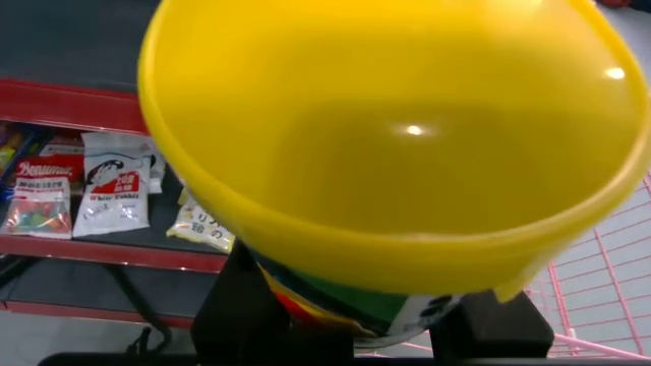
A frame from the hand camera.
<question>What's nearer the camera in this picture, the point at (161, 176) or the point at (100, 97)?
A: the point at (100, 97) B: the point at (161, 176)</question>
<answer>A</answer>
<question>What's the camera depth reading for the point at (132, 175)?
A: 132.1 cm B: 18.0 cm C: 34.9 cm D: 67.9 cm</question>
<answer>D</answer>
<question>How far away from the viewer does the point at (99, 193) sit?
A: 66.3 cm B: 37.5 cm</question>
<answer>A</answer>
<question>What distance is the point at (25, 176) from the camera at?
A: 31.9 cm B: 66.3 cm</question>
<answer>B</answer>
<question>I'd like the distance from the camera to the point at (58, 143).
A: 127.4 cm B: 72.3 cm C: 224.6 cm</question>
<answer>B</answer>
<question>Next, the distance between the point at (161, 176) and the point at (25, 176).
A: 39.0 cm B: 24.8 cm C: 10.1 cm D: 15.8 cm</question>
<answer>B</answer>
<question>How far back from the lens is the point at (63, 235)?
A: 31.8 cm B: 64.5 cm</question>
<answer>B</answer>
<question>The point at (63, 235) from the point at (132, 175), distance?
A: 25.4 cm B: 16.7 cm C: 38.8 cm</question>
<answer>B</answer>
